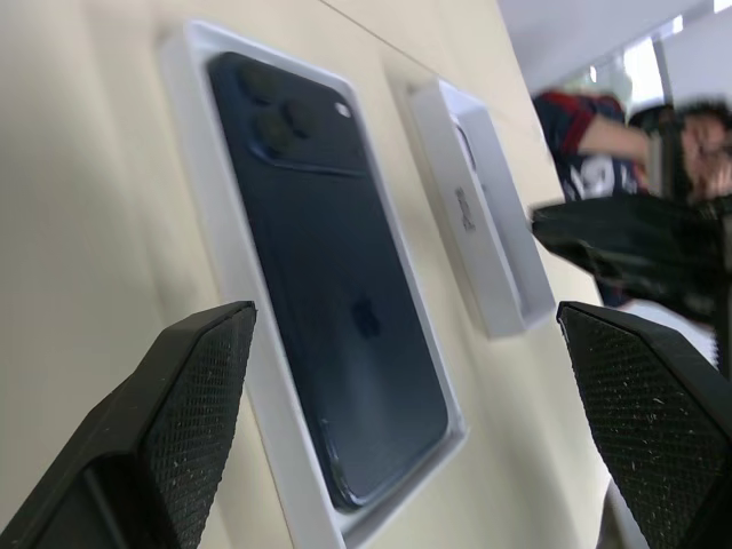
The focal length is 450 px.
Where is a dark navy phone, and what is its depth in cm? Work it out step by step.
Pixel: (367, 383)
Opposite edges: (267, 65), (398, 482)
Apparent span = √((398 − 267)² + (482 − 65)²) = 437 px
True span ≈ 15.9 cm
Depth = focal length × true span / apparent span = 450 × 15.9 / 437 = 16.4 cm
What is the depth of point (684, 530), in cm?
6.3
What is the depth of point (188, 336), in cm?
7.4
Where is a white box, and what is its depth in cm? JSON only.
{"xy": [316, 525], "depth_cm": 12.9}
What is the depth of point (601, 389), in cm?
8.5
